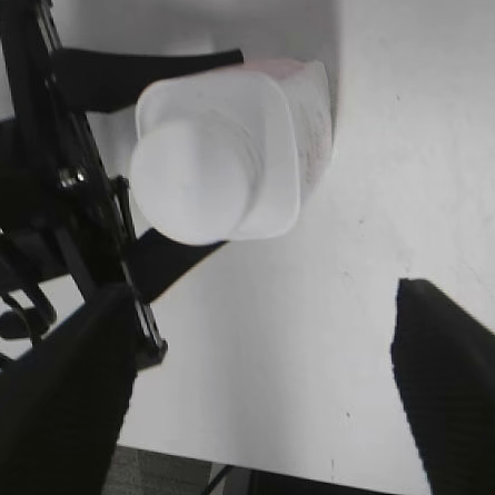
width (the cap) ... 3.8 centimetres.
